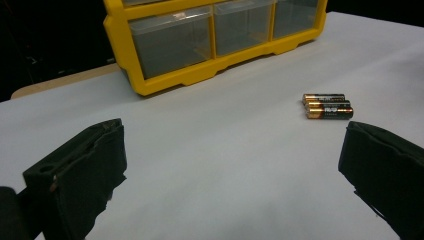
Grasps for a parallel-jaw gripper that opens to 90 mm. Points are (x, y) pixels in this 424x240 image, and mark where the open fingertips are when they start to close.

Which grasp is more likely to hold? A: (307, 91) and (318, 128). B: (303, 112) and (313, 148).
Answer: A

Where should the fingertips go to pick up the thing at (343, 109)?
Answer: [[295, 113], [352, 102]]

